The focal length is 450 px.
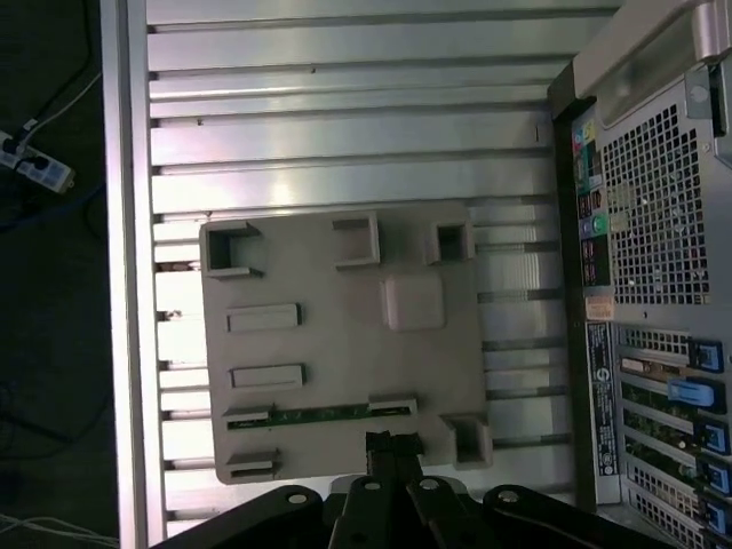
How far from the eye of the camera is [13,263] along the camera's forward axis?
45.77 inches

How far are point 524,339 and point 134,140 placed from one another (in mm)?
359

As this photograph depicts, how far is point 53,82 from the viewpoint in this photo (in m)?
1.205

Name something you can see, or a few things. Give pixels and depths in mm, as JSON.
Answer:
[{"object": "grey fixture plate", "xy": [332, 343], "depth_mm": 358}]

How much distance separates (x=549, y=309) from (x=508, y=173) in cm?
11.7

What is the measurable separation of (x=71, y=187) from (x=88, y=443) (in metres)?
0.670

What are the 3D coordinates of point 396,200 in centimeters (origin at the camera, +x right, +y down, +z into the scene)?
(2.5, -6.5, 37.1)

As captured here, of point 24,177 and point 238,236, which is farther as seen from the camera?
point 24,177

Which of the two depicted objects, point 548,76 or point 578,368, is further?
point 548,76

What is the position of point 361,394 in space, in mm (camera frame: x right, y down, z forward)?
(-3, 90, 357)

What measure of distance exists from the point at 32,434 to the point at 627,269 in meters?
1.399

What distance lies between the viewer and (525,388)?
0.369 meters

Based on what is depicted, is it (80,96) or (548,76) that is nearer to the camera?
(548,76)

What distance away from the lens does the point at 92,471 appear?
115.6cm

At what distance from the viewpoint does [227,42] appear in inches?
14.66

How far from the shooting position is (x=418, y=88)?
1.234ft

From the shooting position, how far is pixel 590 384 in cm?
35.1

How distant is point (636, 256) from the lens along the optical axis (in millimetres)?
287
